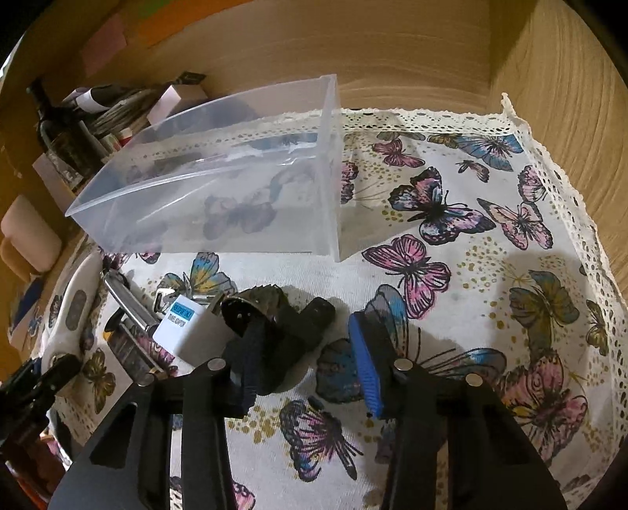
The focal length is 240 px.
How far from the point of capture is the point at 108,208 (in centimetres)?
13.4

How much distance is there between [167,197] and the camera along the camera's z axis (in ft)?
0.404

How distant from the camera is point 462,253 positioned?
13.4cm

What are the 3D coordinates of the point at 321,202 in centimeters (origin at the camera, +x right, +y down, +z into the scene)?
(0.6, -2.8, 11.5)

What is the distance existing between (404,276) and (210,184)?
0.119m

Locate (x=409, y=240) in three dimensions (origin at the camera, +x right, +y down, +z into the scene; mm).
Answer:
(66, -13, 149)

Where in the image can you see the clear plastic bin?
(220, 188)

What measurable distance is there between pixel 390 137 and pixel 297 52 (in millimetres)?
185

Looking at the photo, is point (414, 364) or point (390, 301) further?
point (390, 301)

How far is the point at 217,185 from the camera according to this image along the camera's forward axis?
11.2 cm

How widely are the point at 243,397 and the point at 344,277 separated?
9.4 cm

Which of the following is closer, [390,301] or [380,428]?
[380,428]

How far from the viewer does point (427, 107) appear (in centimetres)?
27.1

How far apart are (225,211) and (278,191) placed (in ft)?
0.121

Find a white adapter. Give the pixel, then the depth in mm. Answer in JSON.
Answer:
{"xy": [185, 330], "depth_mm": 99}

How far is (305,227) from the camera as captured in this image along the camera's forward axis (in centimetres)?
13.3

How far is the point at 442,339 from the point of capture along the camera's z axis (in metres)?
0.108

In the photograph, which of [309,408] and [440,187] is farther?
[440,187]

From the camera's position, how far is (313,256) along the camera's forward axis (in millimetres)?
156
